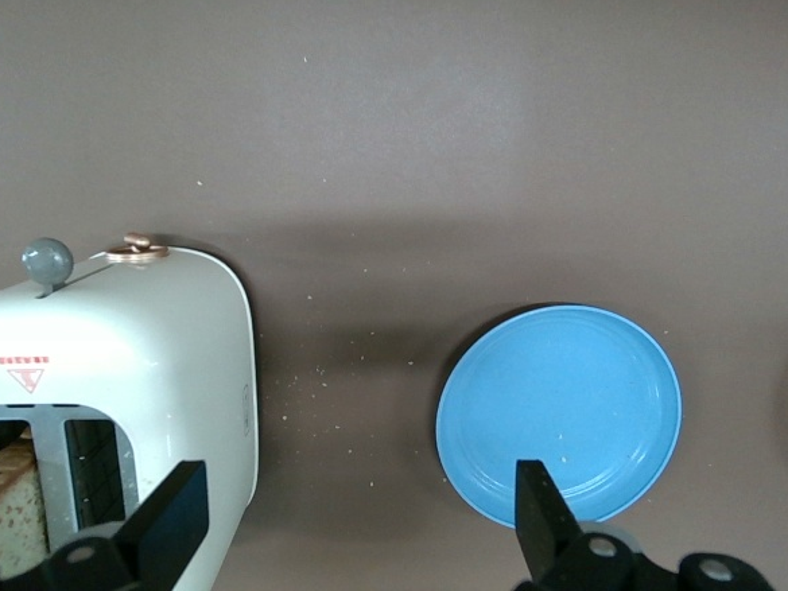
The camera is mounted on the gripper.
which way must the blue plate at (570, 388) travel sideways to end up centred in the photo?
left

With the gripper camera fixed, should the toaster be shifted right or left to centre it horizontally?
right

